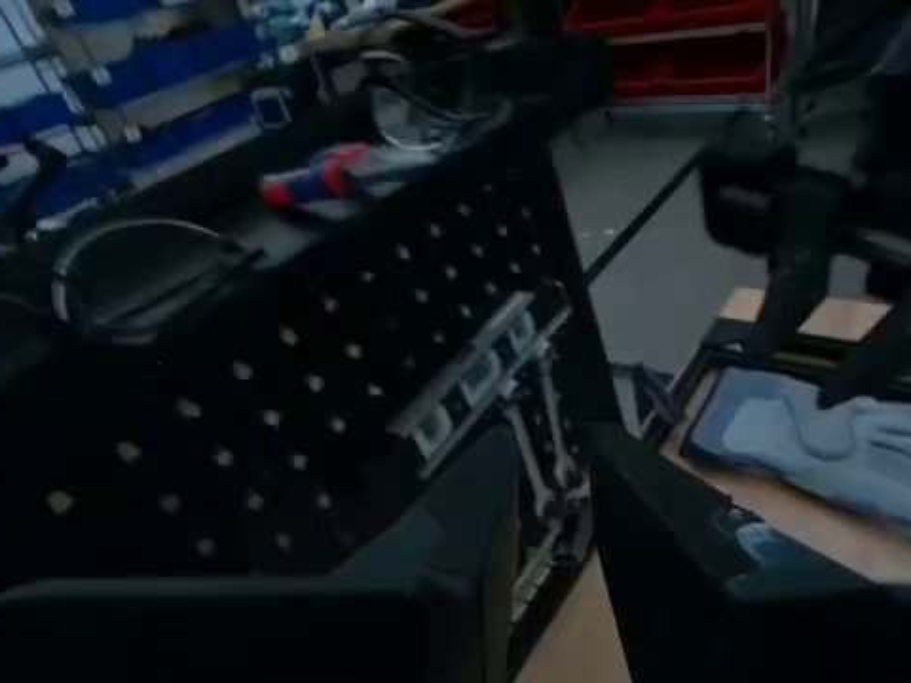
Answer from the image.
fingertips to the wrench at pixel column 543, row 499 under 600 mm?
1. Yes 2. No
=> 1
